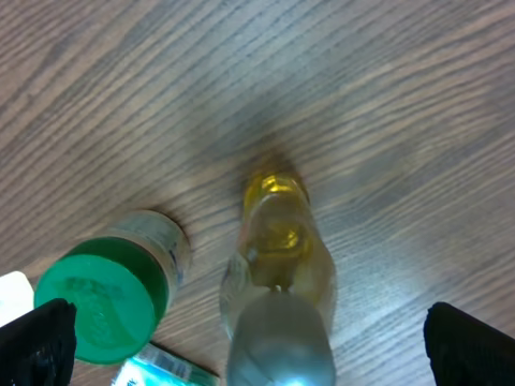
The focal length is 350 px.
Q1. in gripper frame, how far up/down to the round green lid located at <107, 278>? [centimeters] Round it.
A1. 4 down

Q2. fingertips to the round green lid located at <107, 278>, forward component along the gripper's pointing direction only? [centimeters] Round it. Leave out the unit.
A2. 7

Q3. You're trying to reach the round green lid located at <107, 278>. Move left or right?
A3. left

